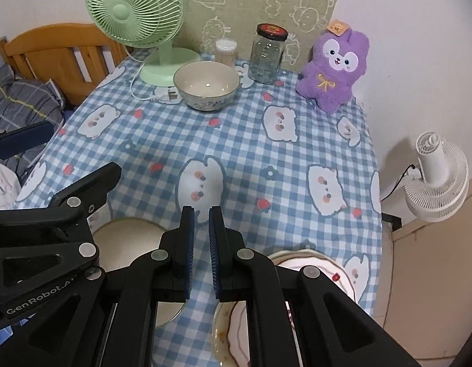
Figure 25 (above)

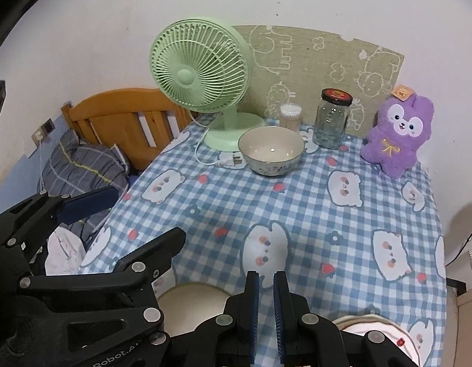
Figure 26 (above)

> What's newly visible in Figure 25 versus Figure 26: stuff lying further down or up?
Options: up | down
down
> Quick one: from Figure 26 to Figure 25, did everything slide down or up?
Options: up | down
up
